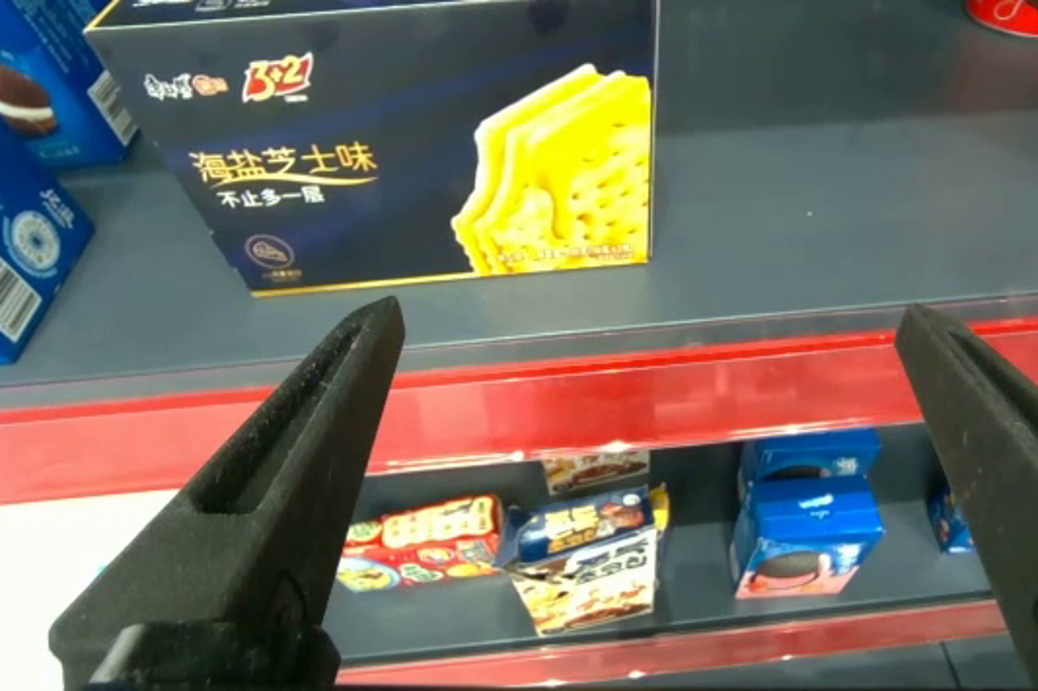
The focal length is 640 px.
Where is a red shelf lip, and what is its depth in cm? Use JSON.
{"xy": [563, 662], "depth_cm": 55.0}
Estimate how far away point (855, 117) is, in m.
0.31
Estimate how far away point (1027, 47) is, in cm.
34.9
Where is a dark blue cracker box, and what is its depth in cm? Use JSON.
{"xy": [809, 528], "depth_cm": 47.6}
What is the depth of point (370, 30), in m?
0.18
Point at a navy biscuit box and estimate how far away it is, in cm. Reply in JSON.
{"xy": [402, 139], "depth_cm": 20.3}
